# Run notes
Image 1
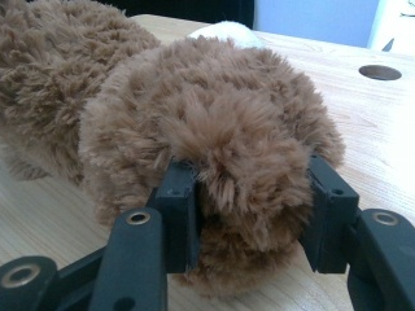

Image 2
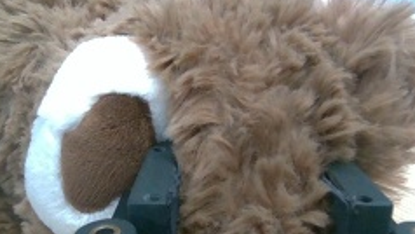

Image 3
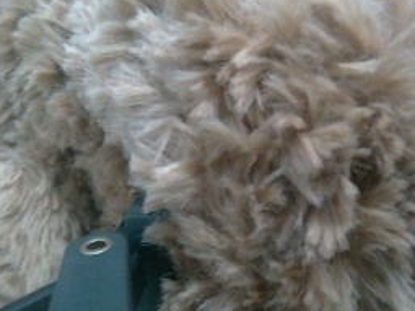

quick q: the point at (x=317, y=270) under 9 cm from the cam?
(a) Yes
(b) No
a
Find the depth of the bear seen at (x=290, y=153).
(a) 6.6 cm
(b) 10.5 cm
a
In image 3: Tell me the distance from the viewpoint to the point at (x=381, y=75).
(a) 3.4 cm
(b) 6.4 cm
b
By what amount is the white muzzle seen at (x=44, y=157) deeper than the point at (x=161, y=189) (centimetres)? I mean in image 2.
2.3 cm
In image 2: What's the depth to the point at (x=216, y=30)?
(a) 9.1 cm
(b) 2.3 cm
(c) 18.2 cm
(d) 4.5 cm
a
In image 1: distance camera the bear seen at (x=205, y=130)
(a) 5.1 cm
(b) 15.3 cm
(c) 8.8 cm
c
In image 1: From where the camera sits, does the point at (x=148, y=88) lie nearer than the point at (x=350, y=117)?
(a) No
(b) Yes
b
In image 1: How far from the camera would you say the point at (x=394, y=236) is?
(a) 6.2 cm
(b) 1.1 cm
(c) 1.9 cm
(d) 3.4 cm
a
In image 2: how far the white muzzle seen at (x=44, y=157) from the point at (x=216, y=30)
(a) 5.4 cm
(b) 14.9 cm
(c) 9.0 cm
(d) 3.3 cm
a
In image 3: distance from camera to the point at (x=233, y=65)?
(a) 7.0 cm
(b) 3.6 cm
a
